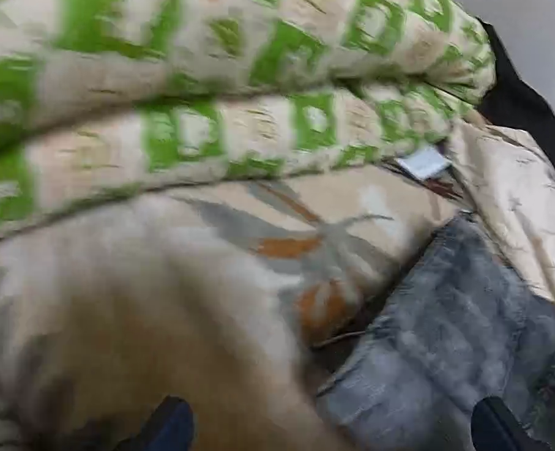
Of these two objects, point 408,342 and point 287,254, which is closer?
point 408,342

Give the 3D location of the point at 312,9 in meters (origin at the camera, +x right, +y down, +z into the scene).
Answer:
(0.012, -0.098, 0.148)

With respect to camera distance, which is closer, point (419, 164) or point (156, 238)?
point (156, 238)

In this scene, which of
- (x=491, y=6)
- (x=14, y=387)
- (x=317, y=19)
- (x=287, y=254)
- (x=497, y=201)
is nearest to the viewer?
(x=14, y=387)

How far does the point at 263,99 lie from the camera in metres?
0.19

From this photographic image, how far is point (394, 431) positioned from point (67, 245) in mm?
156

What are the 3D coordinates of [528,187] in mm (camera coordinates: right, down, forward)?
(243, -48, 311)

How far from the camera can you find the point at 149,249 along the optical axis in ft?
0.51

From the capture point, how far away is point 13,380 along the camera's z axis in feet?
0.32

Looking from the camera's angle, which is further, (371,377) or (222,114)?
(222,114)

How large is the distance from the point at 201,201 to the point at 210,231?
2.1 centimetres

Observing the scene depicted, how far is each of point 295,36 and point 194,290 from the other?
0.12 metres

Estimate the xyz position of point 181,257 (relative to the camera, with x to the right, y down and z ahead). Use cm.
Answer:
(-4.2, 1.3, 16.1)

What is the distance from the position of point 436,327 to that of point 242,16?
0.16m

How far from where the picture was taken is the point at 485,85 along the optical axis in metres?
0.29

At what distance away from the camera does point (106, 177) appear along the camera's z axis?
5.64 inches

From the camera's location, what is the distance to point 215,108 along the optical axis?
16.9 centimetres

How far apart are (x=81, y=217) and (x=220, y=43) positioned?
0.10 meters

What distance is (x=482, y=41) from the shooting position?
233 mm

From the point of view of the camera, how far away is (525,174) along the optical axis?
31.3 cm

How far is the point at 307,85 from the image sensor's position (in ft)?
0.68

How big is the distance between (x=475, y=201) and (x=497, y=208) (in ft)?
0.08

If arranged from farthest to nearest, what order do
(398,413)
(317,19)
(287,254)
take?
(287,254) → (317,19) → (398,413)
